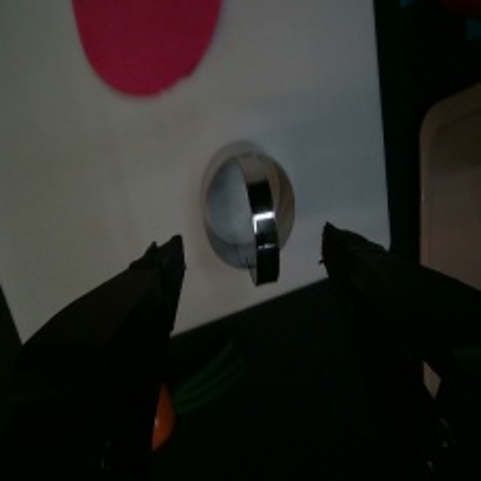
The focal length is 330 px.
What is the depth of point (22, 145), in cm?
20.5
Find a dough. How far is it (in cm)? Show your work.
Pixel: (147, 13)
Opposite edges: (75, 16), (217, 16)
Size in pixels = 217 − 75 = 142 px
Real size ≈ 8.5 cm
Distance from the camera = focal length × real size ÷ size in pixels = 330 × 8.5 ÷ 142 = 19.8 cm
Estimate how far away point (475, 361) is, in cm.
7.0
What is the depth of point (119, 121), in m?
0.213
